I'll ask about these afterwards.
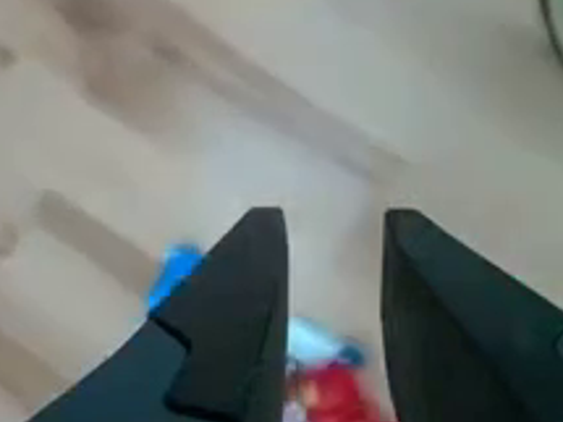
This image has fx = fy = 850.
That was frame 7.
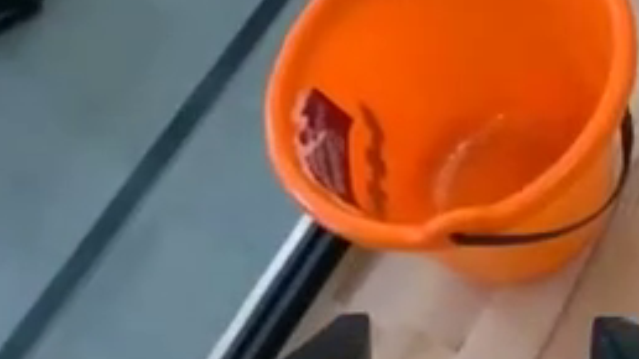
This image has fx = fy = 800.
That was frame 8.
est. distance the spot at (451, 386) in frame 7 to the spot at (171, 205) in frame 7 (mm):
312
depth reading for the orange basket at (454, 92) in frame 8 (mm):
453
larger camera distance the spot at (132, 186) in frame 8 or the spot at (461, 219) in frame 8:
spot at (132, 186) in frame 8
